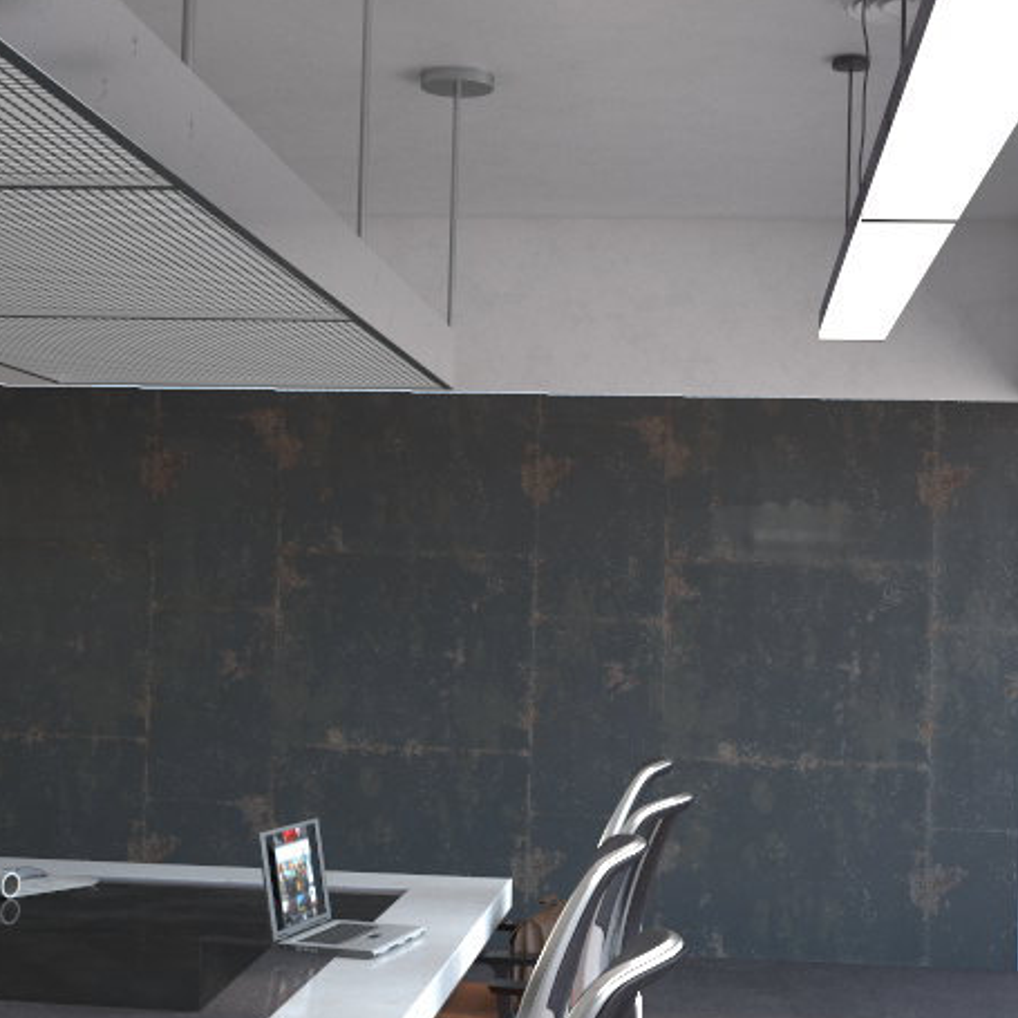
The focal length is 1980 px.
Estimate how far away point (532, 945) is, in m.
5.533
